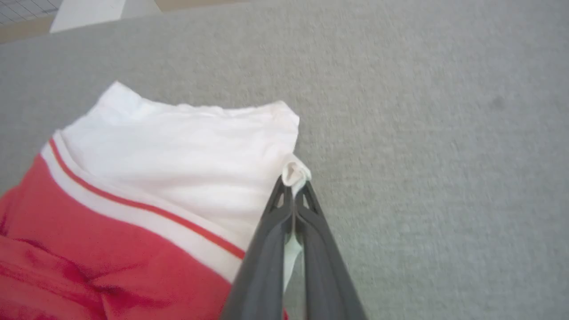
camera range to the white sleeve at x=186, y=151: 15 centimeters
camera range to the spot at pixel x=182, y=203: 15 centimeters
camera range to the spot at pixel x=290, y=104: 16 centimeters
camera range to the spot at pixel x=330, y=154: 15 centimeters
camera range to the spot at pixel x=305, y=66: 18 centimeters
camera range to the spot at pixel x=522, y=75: 16 centimeters
